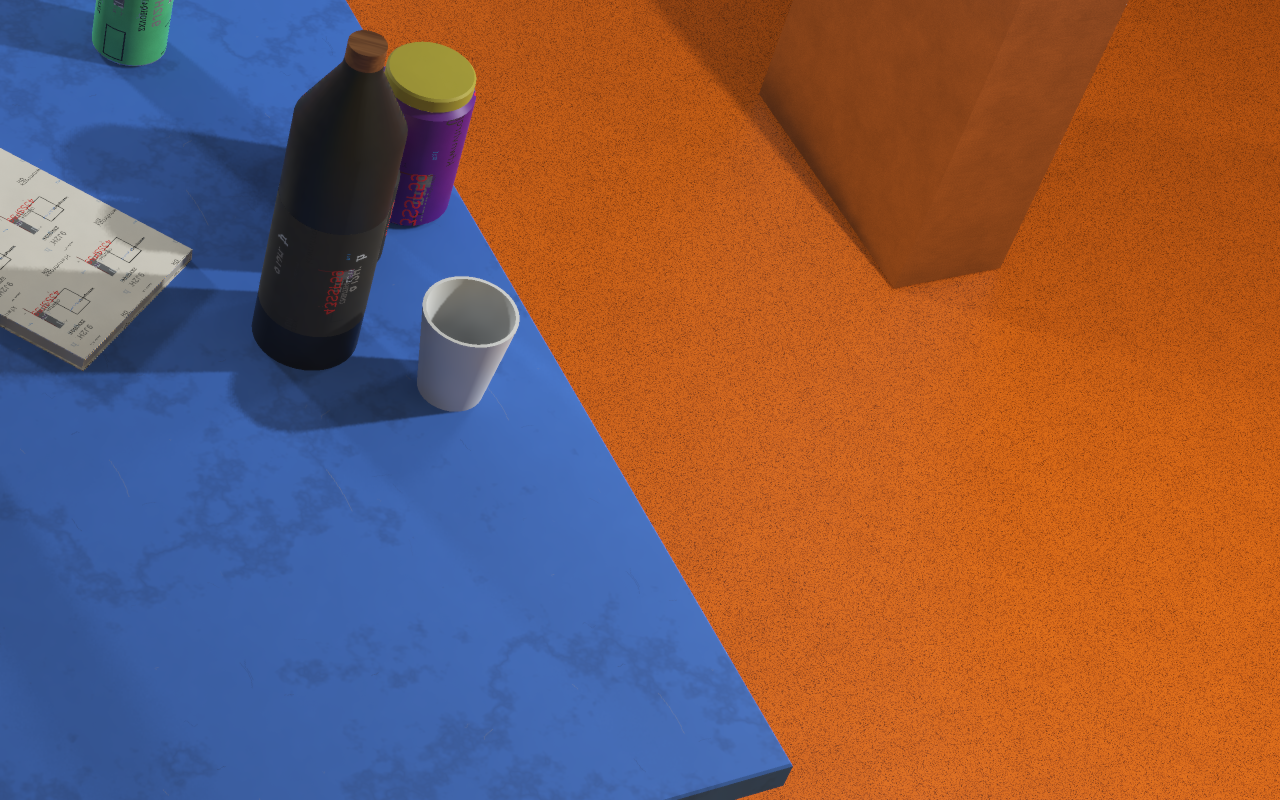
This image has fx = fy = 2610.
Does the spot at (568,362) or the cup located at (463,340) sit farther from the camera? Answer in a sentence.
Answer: The farther one is the spot at (568,362).
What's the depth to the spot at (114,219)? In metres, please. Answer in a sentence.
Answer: The camera is 2.17 m from the spot at (114,219).
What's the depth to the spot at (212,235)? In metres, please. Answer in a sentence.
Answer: I'd estimate 2.20 m.
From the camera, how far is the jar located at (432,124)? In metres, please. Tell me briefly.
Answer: Close to 2.18 m.
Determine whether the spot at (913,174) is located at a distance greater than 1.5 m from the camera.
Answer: Yes.
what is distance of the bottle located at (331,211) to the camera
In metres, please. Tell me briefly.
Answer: About 2.00 m.
